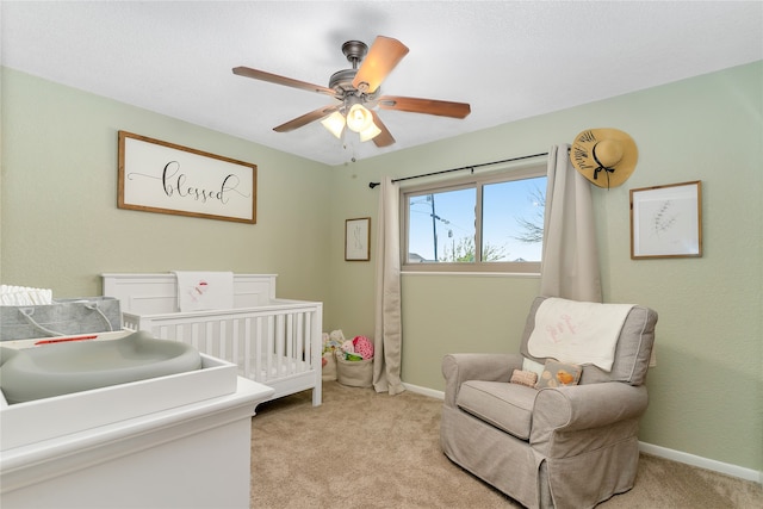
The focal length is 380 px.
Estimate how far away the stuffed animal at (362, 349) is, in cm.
348.4
